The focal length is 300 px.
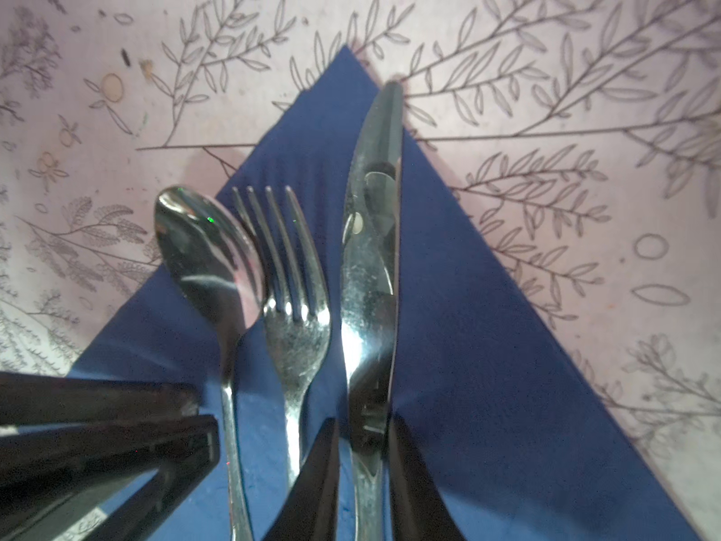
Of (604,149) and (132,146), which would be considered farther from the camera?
(132,146)

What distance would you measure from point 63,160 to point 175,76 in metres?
0.056

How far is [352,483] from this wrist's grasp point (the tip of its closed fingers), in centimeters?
2.1

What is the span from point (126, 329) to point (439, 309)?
0.115 meters

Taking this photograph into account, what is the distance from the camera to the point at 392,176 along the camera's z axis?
0.250 ft

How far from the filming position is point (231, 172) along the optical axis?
9.2 centimetres

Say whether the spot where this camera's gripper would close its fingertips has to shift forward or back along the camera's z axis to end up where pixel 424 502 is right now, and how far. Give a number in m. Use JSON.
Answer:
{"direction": "back", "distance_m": 0.032}

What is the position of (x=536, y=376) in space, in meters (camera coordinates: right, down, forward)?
(0.046, 0.026, 0.080)

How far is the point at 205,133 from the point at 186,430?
8.0 centimetres

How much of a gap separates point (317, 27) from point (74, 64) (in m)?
0.085

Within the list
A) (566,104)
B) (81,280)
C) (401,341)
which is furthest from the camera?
(81,280)

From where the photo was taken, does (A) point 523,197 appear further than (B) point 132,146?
No

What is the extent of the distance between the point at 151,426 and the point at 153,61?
97 millimetres

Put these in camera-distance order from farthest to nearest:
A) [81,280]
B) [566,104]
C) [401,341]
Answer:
[81,280] → [401,341] → [566,104]

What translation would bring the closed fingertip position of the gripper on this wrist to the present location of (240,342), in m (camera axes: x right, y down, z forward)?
(-0.040, -0.026, 0.007)

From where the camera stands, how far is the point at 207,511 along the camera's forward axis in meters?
0.127

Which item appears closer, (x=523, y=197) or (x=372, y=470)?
(x=523, y=197)

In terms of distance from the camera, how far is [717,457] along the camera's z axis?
0.075 m

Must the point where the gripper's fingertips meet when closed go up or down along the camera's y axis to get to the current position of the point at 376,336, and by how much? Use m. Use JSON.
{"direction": "up", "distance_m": 0.031}

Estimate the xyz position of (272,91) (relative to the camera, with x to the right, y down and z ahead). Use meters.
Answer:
(-0.024, -0.046, 0.083)

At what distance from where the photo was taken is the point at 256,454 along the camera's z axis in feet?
0.368

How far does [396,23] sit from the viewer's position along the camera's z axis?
72 millimetres

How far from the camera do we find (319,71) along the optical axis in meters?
0.079

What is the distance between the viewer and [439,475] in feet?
0.309

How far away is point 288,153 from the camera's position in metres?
0.084

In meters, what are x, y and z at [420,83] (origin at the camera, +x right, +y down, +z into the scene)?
(0.015, -0.043, 0.073)

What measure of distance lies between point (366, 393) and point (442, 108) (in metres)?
0.076
